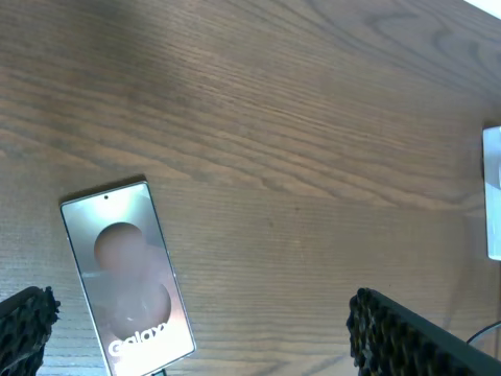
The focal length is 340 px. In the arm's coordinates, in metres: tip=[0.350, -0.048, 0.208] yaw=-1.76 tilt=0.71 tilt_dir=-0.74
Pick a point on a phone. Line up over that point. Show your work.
Phone: at (115, 235)
Going straight down, the gripper lands at: (100, 257)
Gap right in the picture ≈ 0.012 m
Gap up in the picture ≈ 0.019 m
Picture right, in the arm's axes = (cos(yaw), sin(yaw)) = (cos(-1.76), sin(-1.76)) = (-0.188, -0.982)
Picture up, in the arm's axes = (-sin(yaw), cos(yaw)) = (0.982, -0.188)
Move = gap right * picture right + gap up * picture up = 0.012 * (-0.188, -0.982) + 0.019 * (0.982, -0.188) = (0.016, -0.015) m
Goal = tip + move = (0.350, -0.048) + (0.016, -0.015) = (0.366, -0.063) m
Distance to move = sqrt(0.016^2 + (-0.015)^2) = 0.022 m
Lined up before moving (within 0.02 m)? 0.022 >= 0.02, so no
